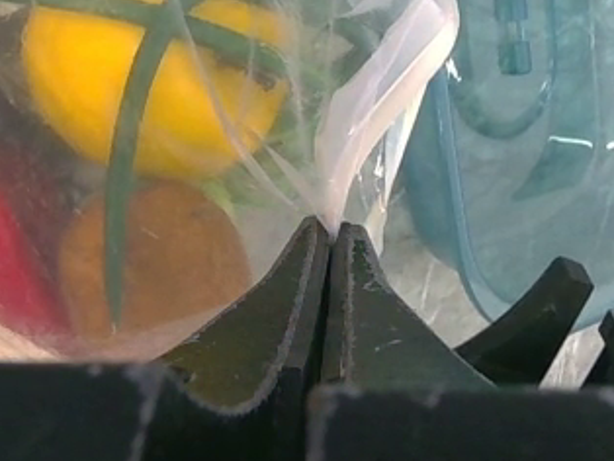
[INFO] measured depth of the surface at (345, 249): 12.7 centimeters
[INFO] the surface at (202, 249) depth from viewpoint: 26.4 centimeters
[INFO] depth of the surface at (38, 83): 24.3 centimeters
